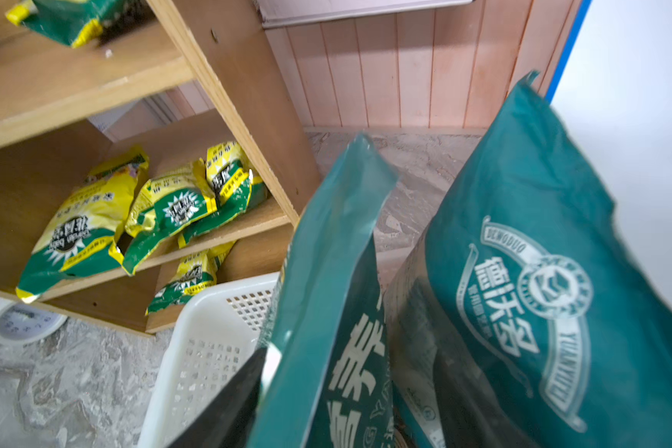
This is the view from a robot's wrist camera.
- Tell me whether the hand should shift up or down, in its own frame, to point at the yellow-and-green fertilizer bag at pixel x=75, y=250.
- down
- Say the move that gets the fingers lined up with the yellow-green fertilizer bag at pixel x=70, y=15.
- left: 21.1 cm, up: 12.7 cm
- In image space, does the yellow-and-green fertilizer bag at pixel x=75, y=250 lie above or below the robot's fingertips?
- above
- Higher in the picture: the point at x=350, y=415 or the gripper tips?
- the gripper tips
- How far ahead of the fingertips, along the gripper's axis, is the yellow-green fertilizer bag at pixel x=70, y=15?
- 16.5 cm
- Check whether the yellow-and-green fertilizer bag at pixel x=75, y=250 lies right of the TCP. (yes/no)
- no
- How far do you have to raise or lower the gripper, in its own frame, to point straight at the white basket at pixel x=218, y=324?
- down: 18.1 cm
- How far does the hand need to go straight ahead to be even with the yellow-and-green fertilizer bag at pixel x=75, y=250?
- 16.8 cm
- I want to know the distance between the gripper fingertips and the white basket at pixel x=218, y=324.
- 31.1 cm
